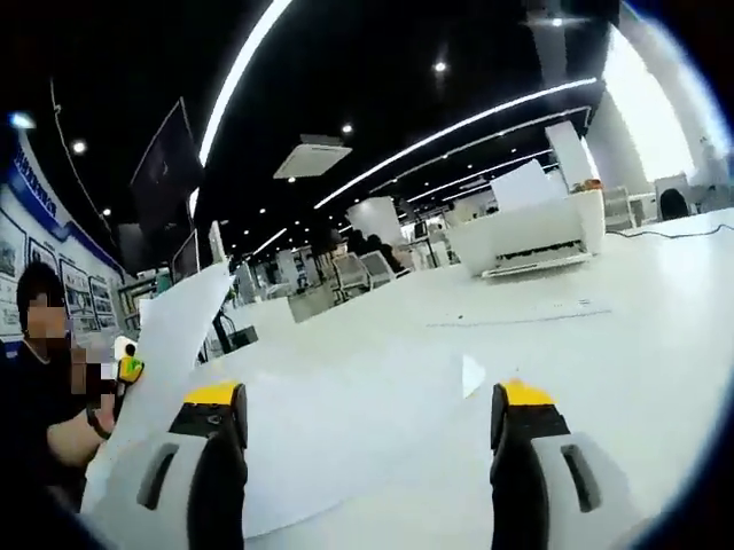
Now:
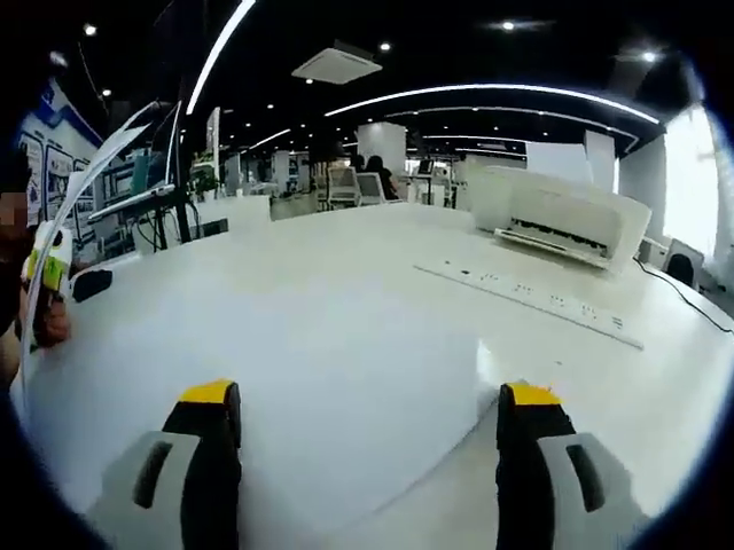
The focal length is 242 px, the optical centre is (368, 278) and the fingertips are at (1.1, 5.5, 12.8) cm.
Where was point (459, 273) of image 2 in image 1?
[456, 319]
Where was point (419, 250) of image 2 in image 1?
[424, 312]
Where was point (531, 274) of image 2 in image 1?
[521, 296]
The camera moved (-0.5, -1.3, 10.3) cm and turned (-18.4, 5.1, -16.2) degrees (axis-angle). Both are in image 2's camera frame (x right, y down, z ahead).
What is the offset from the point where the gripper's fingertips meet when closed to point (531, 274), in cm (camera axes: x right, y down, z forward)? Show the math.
Same point in image 1: (521, 296)
Lens distortion: too large to triangulate
Depth by eye ≈ 26.4 cm
Right of the camera ≈ 21.3 cm
Down from the camera ≈ -0.5 cm
From the fingertips = (right, down, depth) - fingertips = (21.3, -0.5, 26.4) - (1.1, 5.5, 12.8) = (20.2, -6.0, 13.6) cm
If I closed now, would that point be between the fingertips? no
